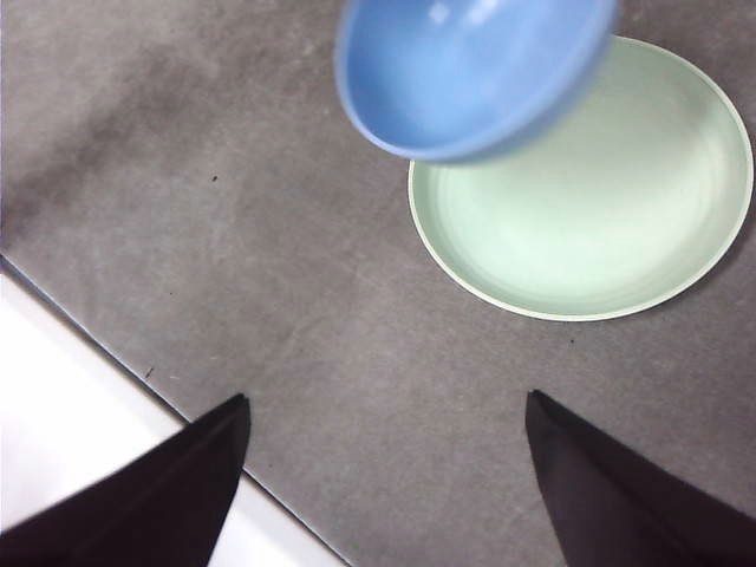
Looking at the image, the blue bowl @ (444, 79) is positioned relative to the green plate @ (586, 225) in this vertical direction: up.
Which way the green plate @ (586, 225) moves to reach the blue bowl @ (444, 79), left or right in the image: left.
